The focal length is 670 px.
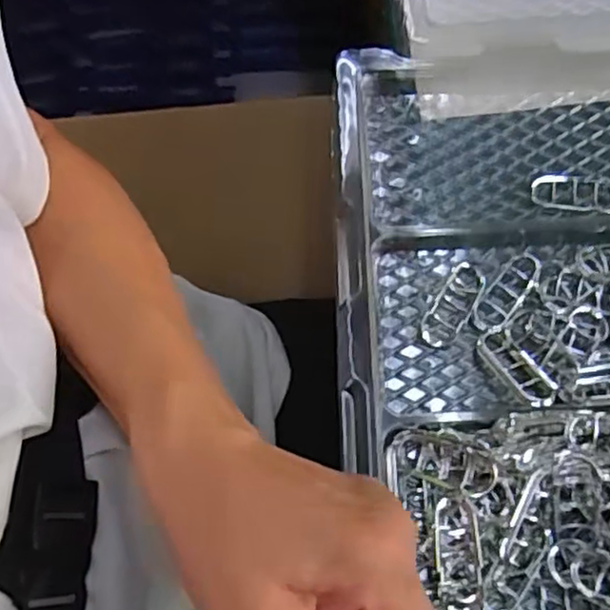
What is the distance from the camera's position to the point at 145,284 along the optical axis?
13.70 inches

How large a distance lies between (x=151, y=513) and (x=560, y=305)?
243mm

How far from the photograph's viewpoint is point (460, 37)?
404 millimetres

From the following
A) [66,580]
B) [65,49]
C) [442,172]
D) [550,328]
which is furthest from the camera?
[65,49]

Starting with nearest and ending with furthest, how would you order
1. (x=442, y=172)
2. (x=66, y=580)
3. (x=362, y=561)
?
(x=362, y=561), (x=66, y=580), (x=442, y=172)

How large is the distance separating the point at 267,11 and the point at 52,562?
76.8cm

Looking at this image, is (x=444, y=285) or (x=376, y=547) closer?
(x=376, y=547)

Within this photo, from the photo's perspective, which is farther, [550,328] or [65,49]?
[65,49]

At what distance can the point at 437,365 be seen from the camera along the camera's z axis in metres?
0.36

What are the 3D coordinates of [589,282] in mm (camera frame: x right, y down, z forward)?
(163, -13, 363)

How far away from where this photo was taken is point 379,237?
1.277 ft

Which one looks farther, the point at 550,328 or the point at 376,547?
the point at 550,328

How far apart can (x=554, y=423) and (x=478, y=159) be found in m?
0.17

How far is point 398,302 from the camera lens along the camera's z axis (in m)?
0.38

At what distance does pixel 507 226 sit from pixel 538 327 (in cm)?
6.4

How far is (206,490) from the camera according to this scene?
261 mm

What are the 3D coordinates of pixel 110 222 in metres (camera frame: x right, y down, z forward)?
(-0.102, -0.045, 0.372)

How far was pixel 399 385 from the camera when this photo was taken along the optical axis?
36.6 centimetres

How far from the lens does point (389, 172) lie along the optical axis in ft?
1.32

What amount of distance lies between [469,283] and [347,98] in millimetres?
128

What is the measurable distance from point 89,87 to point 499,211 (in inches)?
25.96

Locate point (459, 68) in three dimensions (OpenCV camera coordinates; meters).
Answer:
(0.098, -0.147, 0.406)

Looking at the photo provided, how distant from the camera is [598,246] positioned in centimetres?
36.8
